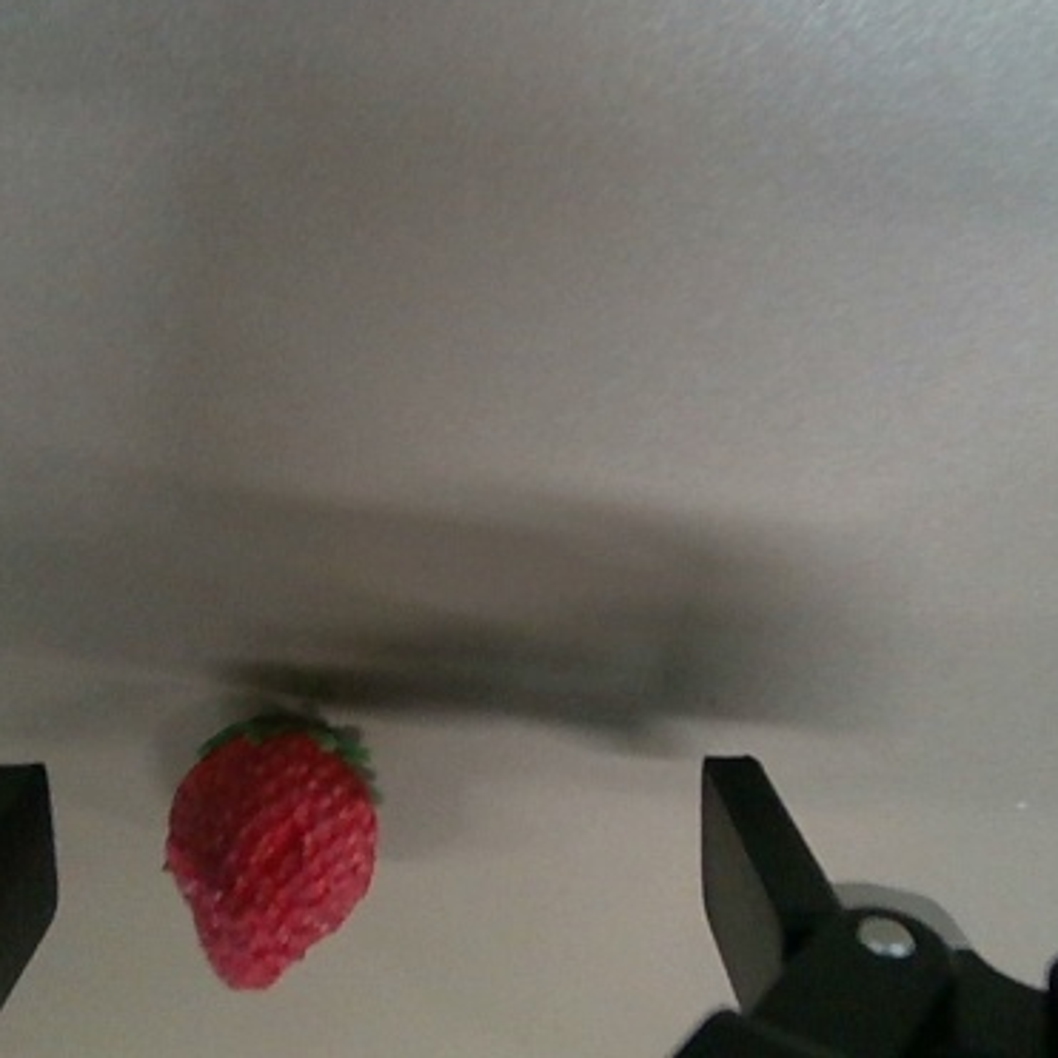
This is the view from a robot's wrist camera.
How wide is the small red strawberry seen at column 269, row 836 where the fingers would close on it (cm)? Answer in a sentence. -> The span of the small red strawberry seen at column 269, row 836 from edge to edge is 3.0 cm.
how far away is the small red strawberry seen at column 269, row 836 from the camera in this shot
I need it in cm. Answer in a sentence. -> Relative to the camera, the small red strawberry seen at column 269, row 836 sits at a depth of 15.4 cm.
